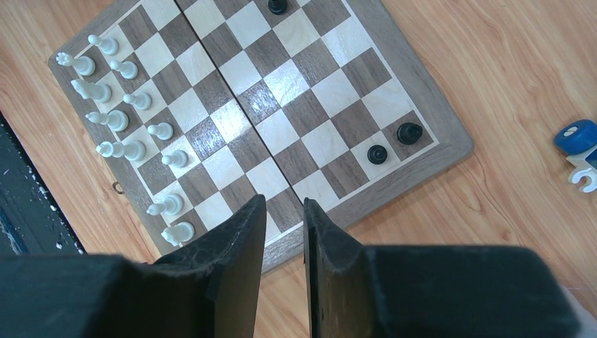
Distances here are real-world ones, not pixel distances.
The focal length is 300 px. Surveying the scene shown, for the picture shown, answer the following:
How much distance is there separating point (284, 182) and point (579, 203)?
24.5cm

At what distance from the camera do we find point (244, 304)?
0.316ft

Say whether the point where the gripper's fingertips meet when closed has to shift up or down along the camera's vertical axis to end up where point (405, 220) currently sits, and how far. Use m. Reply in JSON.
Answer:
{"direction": "down", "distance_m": 0.030}

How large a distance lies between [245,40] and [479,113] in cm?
21.1

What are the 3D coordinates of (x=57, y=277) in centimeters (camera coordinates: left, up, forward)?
(2.6, -1.2, 3.3)

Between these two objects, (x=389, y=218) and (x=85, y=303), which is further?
(x=389, y=218)

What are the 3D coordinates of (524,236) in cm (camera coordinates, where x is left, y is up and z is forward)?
(-19.6, -6.0, 25.6)

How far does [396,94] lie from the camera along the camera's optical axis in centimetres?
24.4

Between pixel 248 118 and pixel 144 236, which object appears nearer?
pixel 248 118

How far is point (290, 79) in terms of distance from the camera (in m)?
0.257

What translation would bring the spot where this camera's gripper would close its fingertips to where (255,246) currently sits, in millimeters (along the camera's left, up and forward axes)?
(10, -13, -32)

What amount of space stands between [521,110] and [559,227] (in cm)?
10.4

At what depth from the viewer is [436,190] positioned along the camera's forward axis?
0.266 m

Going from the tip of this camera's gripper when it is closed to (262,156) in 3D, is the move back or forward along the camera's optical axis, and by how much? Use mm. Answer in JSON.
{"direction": "forward", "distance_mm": 115}

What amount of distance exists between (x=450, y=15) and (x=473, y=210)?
0.554ft

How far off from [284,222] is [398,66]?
0.160m

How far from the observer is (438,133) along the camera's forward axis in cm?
24.0

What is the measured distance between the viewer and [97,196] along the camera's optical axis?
324mm

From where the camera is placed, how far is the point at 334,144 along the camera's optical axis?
0.253 m

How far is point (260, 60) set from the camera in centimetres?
26.0

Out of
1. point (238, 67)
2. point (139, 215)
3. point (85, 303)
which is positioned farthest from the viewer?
point (139, 215)

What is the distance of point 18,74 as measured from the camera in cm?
33.2

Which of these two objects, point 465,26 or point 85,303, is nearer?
point 85,303

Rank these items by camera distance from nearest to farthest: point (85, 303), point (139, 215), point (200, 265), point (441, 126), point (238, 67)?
1. point (85, 303)
2. point (200, 265)
3. point (441, 126)
4. point (238, 67)
5. point (139, 215)

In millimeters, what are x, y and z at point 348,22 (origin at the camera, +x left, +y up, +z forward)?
(-44, 118, 247)

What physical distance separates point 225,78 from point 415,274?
0.261m

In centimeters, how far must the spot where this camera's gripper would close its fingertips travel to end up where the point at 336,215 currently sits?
11.7
